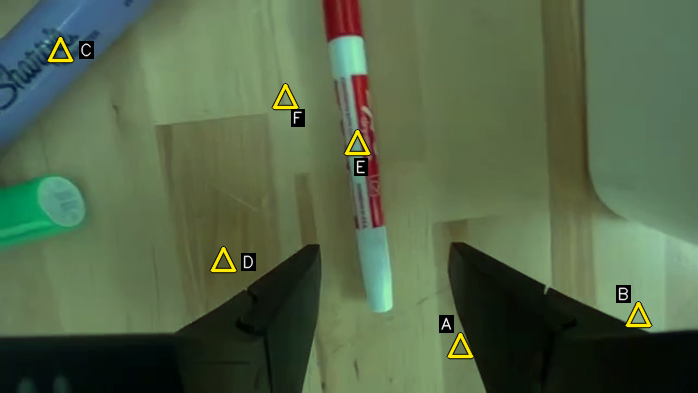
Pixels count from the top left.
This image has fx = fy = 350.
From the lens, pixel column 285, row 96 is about 11.9 cm away.
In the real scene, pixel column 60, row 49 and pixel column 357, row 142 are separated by 8.9 cm, point to point.
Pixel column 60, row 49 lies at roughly 10.0 cm from the camera.
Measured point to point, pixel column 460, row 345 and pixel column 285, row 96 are 11.1 cm apart.
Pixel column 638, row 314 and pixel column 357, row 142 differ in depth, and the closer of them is pixel column 357, row 142.
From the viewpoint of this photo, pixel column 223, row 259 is 12.4 cm away.
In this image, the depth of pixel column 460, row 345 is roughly 13.4 cm.
